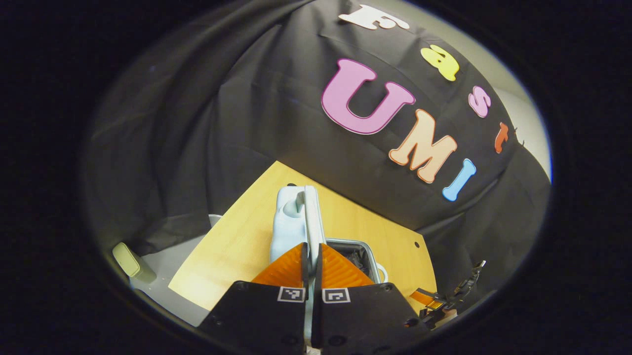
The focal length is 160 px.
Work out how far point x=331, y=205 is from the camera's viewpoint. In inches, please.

26.5 in.

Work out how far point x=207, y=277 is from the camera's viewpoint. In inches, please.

8.4 in.

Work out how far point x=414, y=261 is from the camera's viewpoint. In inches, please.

22.9 in.

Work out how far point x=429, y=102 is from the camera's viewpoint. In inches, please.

16.8 in.

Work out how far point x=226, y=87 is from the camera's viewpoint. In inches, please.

18.2 in.

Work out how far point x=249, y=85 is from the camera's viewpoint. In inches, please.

19.5 in.

